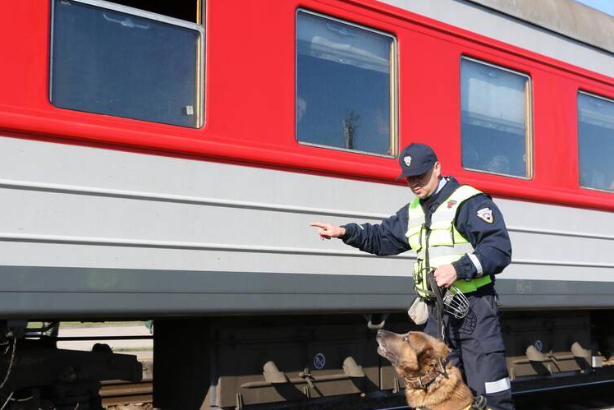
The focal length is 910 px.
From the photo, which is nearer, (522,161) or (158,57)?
(158,57)

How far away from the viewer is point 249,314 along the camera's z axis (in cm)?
505

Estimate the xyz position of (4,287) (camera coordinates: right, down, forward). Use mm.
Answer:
(-1350, 366, 4032)

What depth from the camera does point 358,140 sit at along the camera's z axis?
579 cm

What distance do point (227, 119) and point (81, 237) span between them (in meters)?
1.14

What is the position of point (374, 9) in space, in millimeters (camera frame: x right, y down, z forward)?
(429, -1239, 5840)

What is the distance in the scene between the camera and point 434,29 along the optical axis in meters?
6.23

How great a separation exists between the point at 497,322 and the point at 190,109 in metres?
1.97

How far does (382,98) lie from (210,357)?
202cm

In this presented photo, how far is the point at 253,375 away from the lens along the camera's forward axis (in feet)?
17.6

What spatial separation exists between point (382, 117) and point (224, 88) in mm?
1330

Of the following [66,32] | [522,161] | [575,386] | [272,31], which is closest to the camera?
[66,32]

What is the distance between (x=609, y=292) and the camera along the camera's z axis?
24.4ft

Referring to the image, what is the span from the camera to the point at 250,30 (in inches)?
203

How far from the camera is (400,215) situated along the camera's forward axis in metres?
4.99

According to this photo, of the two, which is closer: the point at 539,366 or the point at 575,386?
the point at 539,366

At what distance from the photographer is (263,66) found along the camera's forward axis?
5.23 meters

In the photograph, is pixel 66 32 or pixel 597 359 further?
pixel 597 359

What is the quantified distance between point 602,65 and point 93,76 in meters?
4.79

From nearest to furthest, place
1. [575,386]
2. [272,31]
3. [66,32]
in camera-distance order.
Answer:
[66,32]
[272,31]
[575,386]

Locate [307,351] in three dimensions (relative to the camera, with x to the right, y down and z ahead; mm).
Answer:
(3, 911, 5668)

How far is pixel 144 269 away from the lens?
4528 millimetres

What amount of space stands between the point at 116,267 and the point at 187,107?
39.1 inches
